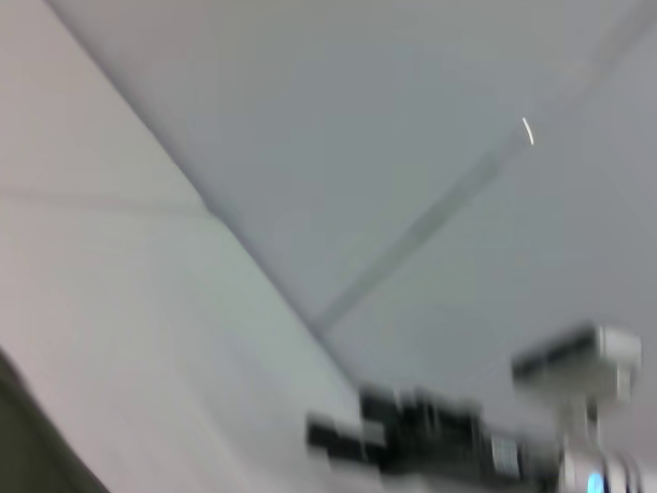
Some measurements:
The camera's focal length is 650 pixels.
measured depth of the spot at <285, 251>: 73 cm
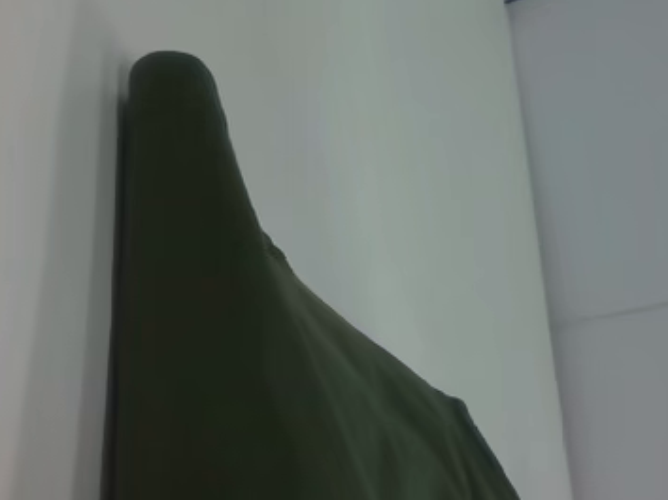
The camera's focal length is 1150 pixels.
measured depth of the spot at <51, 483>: 25 cm
